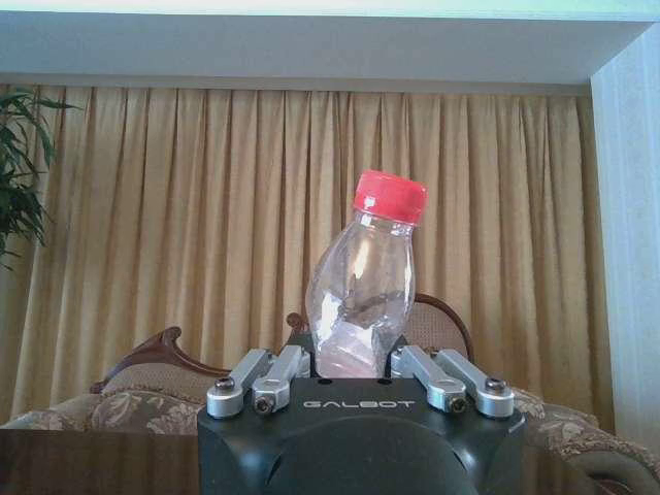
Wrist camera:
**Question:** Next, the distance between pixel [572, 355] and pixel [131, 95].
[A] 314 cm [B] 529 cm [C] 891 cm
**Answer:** A

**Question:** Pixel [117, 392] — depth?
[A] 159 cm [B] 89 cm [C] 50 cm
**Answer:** A

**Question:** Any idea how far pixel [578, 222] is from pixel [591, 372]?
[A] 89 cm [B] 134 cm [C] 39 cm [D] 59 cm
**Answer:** A

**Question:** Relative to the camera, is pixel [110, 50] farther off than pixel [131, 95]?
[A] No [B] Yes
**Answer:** A

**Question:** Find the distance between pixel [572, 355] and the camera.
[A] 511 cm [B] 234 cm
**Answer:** B

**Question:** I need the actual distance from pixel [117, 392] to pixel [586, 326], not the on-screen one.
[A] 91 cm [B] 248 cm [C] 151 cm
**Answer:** B

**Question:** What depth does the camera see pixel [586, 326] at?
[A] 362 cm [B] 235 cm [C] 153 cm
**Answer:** B

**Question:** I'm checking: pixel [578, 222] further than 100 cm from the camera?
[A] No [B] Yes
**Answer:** B

